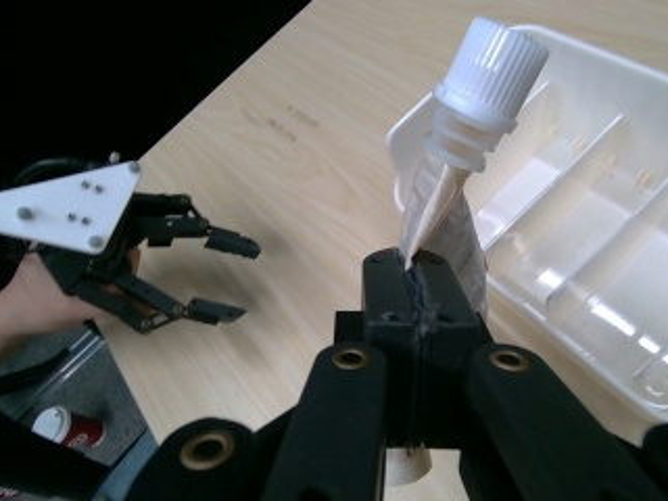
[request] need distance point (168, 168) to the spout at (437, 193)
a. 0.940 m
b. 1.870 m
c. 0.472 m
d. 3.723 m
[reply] c. 0.472 m
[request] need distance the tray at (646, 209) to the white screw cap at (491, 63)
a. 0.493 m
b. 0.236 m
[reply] b. 0.236 m
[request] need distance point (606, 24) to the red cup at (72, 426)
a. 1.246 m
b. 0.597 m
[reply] a. 1.246 m
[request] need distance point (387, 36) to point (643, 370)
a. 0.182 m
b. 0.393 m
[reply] b. 0.393 m
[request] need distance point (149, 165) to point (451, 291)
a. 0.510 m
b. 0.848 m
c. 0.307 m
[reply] a. 0.510 m
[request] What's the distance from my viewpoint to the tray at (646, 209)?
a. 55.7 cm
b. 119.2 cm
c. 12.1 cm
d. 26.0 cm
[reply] d. 26.0 cm
